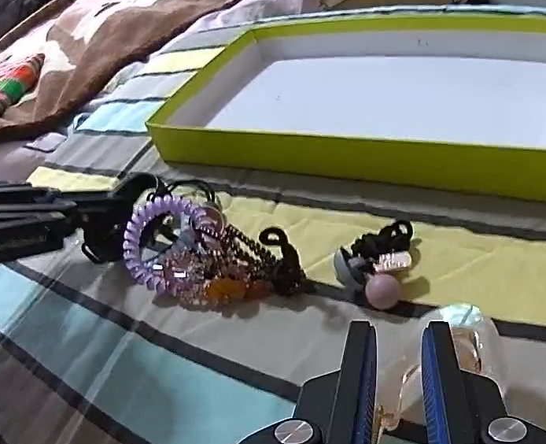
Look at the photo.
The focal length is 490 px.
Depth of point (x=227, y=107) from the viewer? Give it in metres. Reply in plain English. The distance between the lens and point (x=227, y=107) is 0.383 m.
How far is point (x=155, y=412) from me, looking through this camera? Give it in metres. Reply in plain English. From where the picture was taken, point (x=155, y=412) is about 0.209 m away.
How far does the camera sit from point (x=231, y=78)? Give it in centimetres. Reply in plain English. The range from the camera to point (x=231, y=78) is 40.8 cm.
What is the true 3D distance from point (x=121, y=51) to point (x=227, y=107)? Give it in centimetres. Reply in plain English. A straight line from point (x=121, y=51) to point (x=227, y=107) would be 50.5 cm long.
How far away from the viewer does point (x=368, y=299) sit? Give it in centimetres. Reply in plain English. The camera sees point (x=368, y=299) at a depth of 20.3 cm.
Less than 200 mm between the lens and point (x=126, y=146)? Nope
